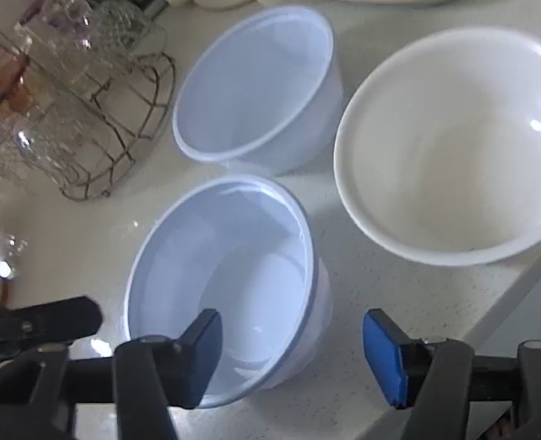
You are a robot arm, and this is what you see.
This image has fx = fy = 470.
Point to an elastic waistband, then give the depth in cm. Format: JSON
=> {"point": null, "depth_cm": null}
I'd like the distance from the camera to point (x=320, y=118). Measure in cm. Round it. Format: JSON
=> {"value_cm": 25}
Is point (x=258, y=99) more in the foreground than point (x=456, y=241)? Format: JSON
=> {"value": false}
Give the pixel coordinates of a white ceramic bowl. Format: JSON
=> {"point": [468, 140]}
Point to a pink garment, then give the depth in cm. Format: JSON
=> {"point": null, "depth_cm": null}
